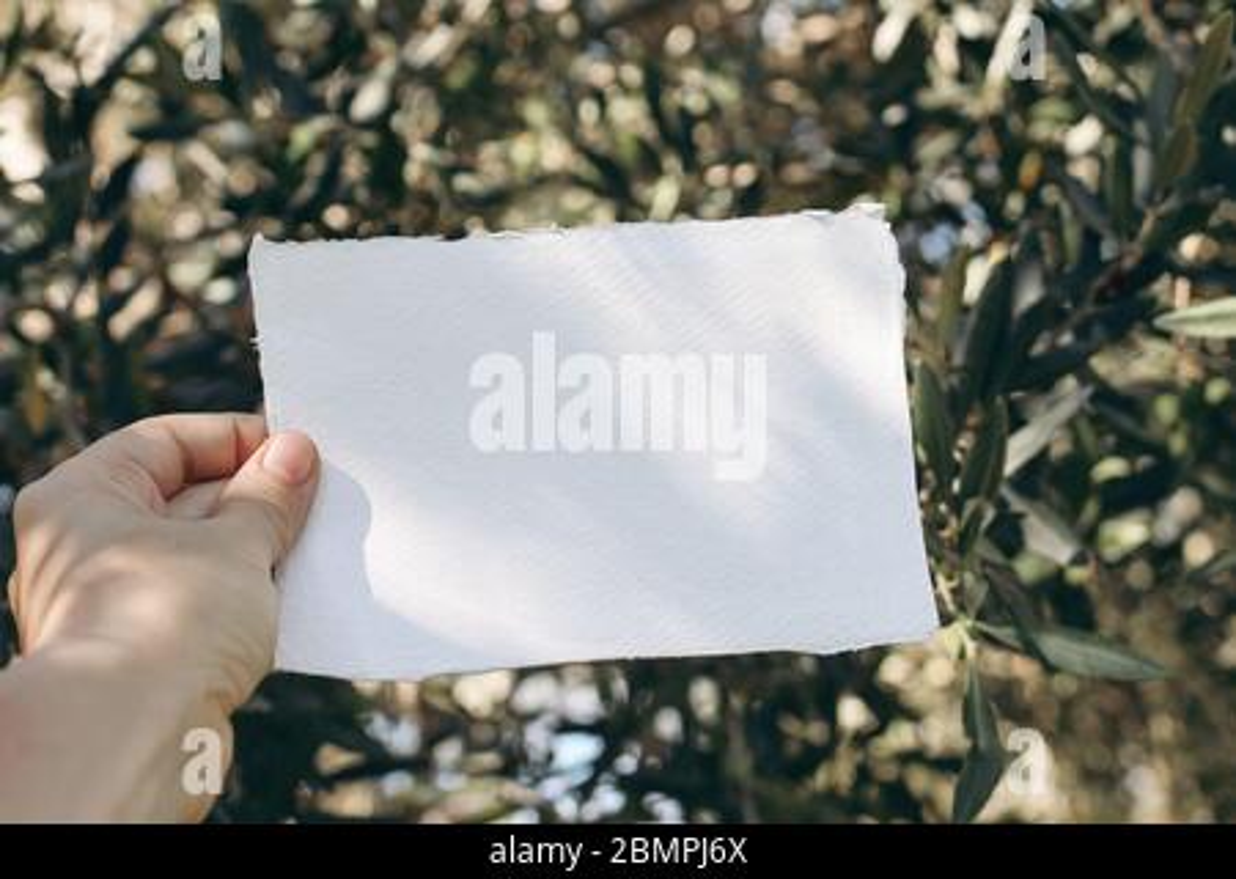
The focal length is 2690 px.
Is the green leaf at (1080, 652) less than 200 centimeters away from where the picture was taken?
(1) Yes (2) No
(1) Yes
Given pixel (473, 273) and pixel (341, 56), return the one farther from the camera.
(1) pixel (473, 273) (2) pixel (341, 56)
(2) pixel (341, 56)
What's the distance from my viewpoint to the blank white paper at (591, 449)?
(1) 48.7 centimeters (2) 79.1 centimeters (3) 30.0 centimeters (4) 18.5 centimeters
(2) 79.1 centimeters
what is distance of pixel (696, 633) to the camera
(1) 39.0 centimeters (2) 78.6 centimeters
(2) 78.6 centimeters
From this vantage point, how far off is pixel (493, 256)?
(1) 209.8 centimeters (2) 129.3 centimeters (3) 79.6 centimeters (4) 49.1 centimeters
(3) 79.6 centimeters
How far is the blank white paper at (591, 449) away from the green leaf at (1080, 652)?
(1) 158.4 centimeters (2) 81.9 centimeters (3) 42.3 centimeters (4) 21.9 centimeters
(4) 21.9 centimeters
